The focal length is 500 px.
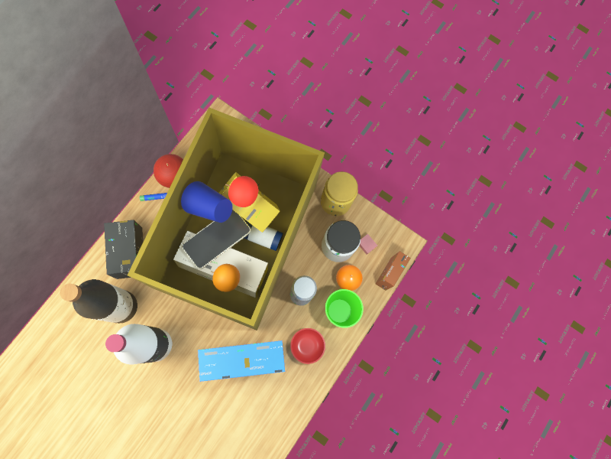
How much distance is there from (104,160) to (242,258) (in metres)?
0.76

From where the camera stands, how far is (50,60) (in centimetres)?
113.9

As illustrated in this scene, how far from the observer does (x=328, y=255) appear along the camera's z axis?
3.837 feet

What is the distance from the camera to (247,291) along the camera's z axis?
1134 mm

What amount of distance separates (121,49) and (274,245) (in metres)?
0.69

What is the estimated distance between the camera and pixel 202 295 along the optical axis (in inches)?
45.94

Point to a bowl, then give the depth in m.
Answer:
(308, 346), 1.154 m

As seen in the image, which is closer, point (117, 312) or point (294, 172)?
point (117, 312)

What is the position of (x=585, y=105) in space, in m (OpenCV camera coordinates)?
(1.218, -0.540, 2.176)

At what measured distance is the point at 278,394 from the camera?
113.0cm

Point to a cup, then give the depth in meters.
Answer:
[205, 203], 1.014 meters

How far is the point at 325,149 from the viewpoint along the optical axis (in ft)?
6.73

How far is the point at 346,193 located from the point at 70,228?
1048 mm

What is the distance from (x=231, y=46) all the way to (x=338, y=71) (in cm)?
46.9

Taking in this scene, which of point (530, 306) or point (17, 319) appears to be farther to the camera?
point (530, 306)

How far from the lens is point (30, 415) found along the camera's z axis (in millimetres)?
1087

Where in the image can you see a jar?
(341, 241)

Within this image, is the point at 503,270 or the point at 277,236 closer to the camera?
the point at 277,236

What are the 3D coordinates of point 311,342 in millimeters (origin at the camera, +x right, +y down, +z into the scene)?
(13, 261, 1157)

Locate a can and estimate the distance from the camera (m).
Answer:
(302, 290), 1.054 m

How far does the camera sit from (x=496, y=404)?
185.8 centimetres
